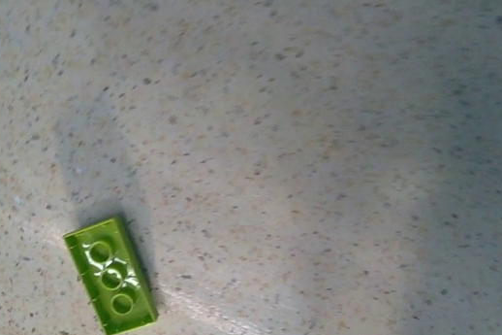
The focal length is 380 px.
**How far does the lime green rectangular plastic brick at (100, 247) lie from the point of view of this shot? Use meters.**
Approx. 0.211 m.

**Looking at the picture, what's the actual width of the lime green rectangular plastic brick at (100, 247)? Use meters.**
Approx. 0.033 m.

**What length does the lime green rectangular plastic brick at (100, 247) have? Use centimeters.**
Approx. 6.3 cm.

